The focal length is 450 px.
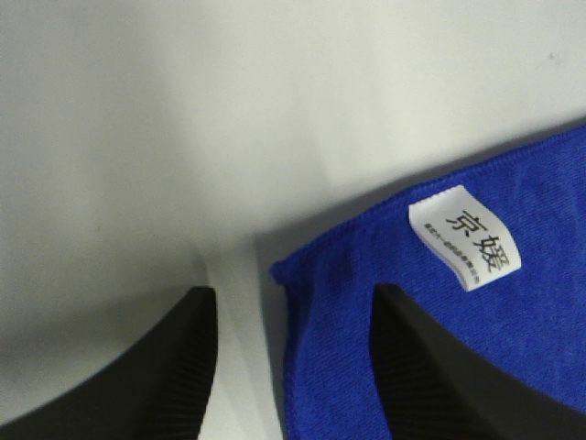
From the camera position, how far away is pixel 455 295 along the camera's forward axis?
0.552 ft

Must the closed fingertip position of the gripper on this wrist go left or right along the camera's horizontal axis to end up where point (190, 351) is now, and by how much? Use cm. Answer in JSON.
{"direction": "left", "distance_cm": 2.1}

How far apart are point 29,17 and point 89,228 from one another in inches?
1.96

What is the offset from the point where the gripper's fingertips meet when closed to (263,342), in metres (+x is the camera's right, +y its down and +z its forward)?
(-0.008, 0.011, 0.015)

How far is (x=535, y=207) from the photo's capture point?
18.4 centimetres

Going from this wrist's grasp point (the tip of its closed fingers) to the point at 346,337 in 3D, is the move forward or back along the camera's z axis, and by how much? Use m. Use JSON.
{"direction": "forward", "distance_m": 0.027}

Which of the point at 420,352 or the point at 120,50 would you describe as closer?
the point at 420,352

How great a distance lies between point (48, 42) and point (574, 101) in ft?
0.65

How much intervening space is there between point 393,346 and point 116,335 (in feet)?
0.23

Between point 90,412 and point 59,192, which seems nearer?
point 90,412

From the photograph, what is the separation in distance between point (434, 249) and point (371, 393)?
0.05 meters

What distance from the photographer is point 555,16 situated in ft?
0.61

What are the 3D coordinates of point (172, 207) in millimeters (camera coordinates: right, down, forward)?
(-32, 2, 121)

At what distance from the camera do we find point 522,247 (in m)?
0.18

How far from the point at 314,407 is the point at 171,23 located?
0.12 meters

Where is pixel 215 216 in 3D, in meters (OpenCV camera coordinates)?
(-0.021, 0.005, 0.126)

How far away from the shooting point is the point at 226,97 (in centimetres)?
12.5

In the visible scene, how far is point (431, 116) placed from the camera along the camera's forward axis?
0.16 meters

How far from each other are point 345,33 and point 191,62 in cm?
5.0

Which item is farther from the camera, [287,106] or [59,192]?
[287,106]

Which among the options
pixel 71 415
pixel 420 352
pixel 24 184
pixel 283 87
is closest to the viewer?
pixel 71 415

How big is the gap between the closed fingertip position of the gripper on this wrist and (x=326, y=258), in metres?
0.03

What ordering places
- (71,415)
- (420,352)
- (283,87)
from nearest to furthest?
(71,415), (420,352), (283,87)

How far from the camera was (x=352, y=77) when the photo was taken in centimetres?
14.3

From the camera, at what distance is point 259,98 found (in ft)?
0.42

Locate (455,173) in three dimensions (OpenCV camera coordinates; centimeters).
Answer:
(5.7, -0.9, 15.9)

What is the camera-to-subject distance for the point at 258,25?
0.418 feet
